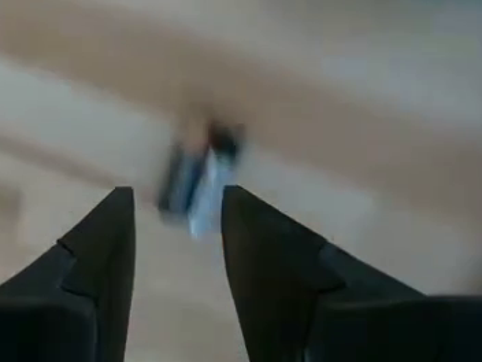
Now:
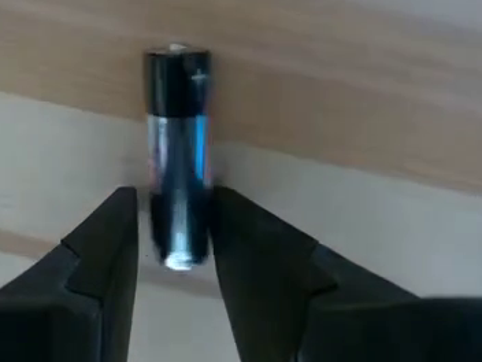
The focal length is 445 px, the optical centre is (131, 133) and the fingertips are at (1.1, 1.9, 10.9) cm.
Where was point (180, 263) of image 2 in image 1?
[201, 229]
